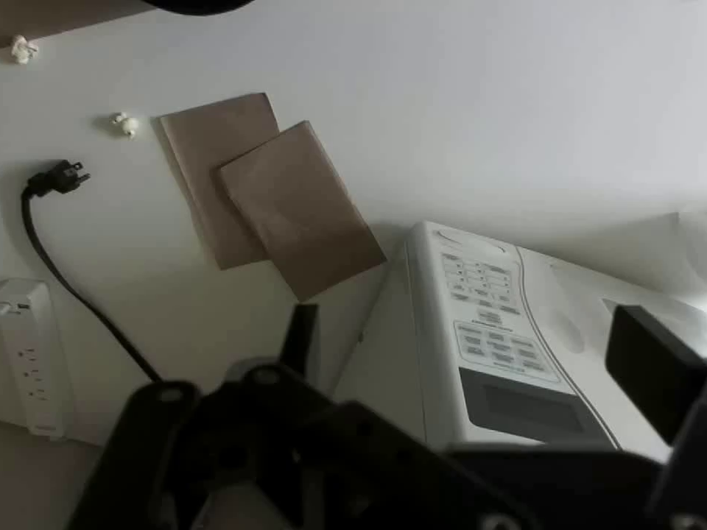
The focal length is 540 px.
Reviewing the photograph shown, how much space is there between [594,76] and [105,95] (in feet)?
1.429

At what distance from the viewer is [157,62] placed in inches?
18.88

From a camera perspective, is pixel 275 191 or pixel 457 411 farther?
pixel 275 191

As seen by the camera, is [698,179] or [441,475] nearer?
[441,475]

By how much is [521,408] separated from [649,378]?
0.172m

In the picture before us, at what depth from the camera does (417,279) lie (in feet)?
1.410

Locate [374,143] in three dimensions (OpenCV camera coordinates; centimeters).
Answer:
(2.0, -11.3, 50.4)

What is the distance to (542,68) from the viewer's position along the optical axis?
1.528 feet

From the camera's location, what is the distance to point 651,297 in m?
0.540

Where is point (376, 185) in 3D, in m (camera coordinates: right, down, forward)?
(0.023, -0.077, 0.523)

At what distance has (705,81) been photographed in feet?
1.523

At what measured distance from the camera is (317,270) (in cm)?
56.4

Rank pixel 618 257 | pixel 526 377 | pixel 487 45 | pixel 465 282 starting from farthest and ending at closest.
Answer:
pixel 618 257
pixel 487 45
pixel 465 282
pixel 526 377

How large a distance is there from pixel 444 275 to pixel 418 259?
41 millimetres

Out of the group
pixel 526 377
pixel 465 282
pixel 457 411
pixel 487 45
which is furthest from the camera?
pixel 487 45

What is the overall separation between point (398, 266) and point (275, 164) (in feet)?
0.499

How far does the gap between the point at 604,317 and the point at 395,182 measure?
22.0 centimetres

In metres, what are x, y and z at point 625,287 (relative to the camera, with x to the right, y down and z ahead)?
(0.268, 0.022, 0.530)

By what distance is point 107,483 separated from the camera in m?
0.085

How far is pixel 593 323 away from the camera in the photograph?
422 mm

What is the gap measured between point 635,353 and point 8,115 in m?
0.564

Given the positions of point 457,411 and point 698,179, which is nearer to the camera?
point 457,411

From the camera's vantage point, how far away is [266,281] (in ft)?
1.887
